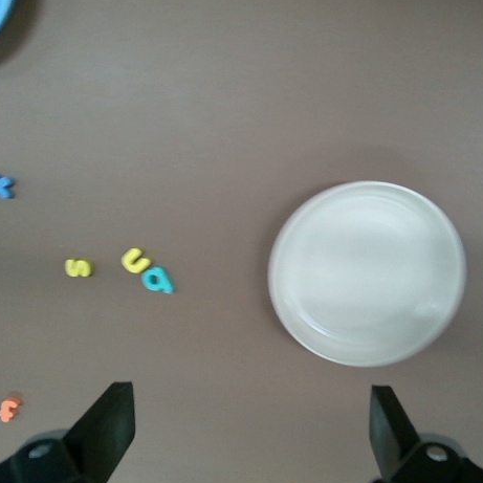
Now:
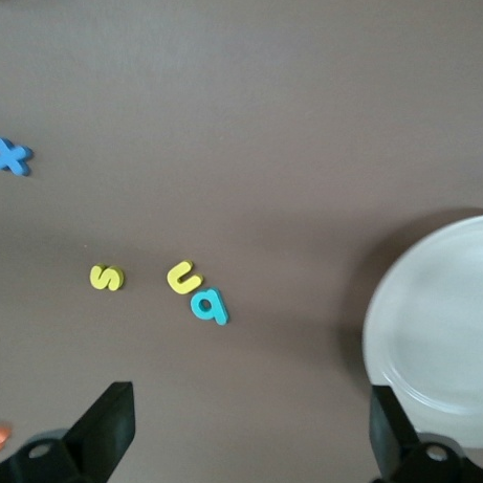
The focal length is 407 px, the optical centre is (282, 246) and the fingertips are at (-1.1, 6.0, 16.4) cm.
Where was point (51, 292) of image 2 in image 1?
[39, 285]
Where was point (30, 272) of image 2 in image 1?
[22, 271]
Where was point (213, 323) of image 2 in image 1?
[162, 293]
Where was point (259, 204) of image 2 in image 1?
[184, 198]
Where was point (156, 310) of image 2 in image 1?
[118, 289]
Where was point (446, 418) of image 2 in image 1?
[349, 347]
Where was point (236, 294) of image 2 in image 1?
[176, 269]
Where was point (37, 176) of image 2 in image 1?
[19, 197]
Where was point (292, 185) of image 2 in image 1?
[206, 181]
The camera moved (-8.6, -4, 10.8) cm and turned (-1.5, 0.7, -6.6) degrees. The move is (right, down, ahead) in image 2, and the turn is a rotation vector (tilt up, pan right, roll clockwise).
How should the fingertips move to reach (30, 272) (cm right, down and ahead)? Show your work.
Same point in image 1: (22, 271)
Lens distortion: small
Without the rotation = (22, 271) rotated by (1.5, -0.7, 6.6) degrees = (14, 230)
Disparity in y = 230 - 272 = -42 px
Pixels from centre = 230 - 246 = -16 px
Depth = (focal length * move down - pixels from centre * move ahead) / disparity = (407 * (-4) - (-16) * 10.8) / (-42) = (-1628 - (-172.8)) / (-42) = -1455.2 / (-42) = 34.6 cm
Right of the camera: about -21.7 cm
Down from the camera: about 2.3 cm
From the fingertips = (right, down, depth) - fingertips = (-21.7, 2.3, 34.6) - (-1.1, 6.0, 16.4) = (-20.6, -3.7, 18.2) cm
If I closed now, would that point be between the fingertips? no
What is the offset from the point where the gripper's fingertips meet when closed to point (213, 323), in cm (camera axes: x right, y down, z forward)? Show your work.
Same point in image 1: (162, 293)
Lens distortion: small
Without the rotation = (162, 293) rotated by (1.5, -0.7, 6.6) degrees = (153, 268)
Disparity in x = 153 - 213 = -60 px
Pixels from centre = 153 - 282 = -129 px
Depth = (focal length * move right - pixels from centre * move ahead) / disparity = (407 * (-8.6) - (-129) * 10.8) / (-60) = (-3500.2 - (-1393.2)) / (-60) = -2107 / (-60) = 35.1 cm
Right of the camera = (x - centre x) * depth / focal length = (213 - 282) * 35.1 / 407 = -6.0 cm
Down from the camera = (y - centre y) * depth / focal length = (323 - 246) * 35.1 / 407 = 6.6 cm
From the fingertips = (right, down, depth) - fingertips = (-6.0, 6.6, 35.1) - (-1.1, 6.0, 16.4) = (-4.9, 0.6, 18.7) cm
If I closed now, would that point be between the fingertips? no
